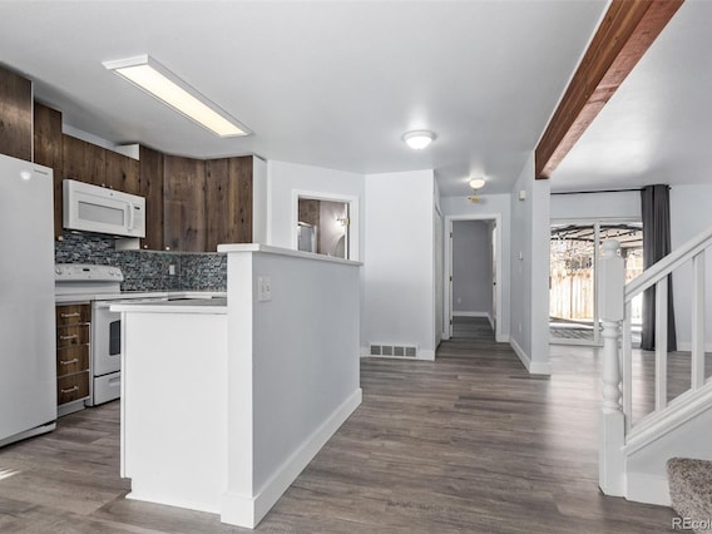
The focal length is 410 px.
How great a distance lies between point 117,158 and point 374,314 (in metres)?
3.33

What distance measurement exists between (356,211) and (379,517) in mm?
3980

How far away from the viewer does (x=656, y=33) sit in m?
1.81

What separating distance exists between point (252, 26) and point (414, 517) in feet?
8.30

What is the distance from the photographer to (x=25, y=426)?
252cm

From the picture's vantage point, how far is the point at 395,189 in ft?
17.4

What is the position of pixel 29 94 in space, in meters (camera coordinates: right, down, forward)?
(-2.20, -1.16, 2.75)

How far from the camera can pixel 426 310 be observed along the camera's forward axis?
516 centimetres

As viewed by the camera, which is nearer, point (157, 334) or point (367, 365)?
point (157, 334)

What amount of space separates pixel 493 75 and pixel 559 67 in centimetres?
40

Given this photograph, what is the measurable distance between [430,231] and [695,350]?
3.40m

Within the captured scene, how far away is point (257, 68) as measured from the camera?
8.67 feet

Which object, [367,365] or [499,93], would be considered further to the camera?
[367,365]

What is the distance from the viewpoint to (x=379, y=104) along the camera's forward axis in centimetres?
321

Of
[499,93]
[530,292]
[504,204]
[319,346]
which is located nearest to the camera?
[319,346]

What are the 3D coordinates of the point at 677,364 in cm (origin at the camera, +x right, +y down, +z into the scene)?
(379, 115, 489)

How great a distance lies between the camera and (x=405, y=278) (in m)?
5.25

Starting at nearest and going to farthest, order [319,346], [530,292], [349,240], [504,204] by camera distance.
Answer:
[319,346] → [530,292] → [349,240] → [504,204]

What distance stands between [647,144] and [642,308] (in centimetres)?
296

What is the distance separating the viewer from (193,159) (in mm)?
4714

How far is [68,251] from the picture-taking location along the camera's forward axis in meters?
3.58

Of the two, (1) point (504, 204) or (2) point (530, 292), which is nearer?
(2) point (530, 292)

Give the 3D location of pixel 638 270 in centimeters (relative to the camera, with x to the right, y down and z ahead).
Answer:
(422, 5, 618)
